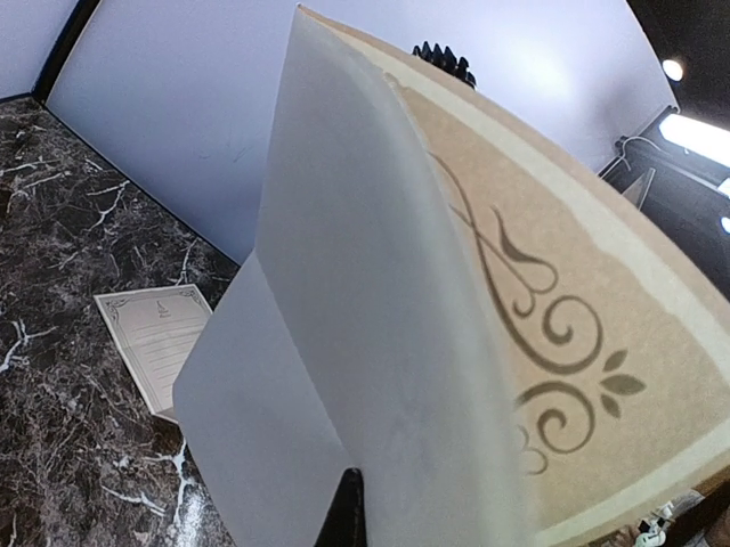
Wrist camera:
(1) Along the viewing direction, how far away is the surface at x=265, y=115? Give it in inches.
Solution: approx. 25.6 in
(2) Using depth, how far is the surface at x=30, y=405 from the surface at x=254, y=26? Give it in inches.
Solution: approx. 25.5 in
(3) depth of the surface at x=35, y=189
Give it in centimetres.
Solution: approx. 43.6 cm
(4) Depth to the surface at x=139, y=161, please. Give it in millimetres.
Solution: approx. 679 mm
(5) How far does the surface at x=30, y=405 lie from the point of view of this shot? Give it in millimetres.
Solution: approx. 277 mm
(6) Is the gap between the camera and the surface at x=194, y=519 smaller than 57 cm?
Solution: yep
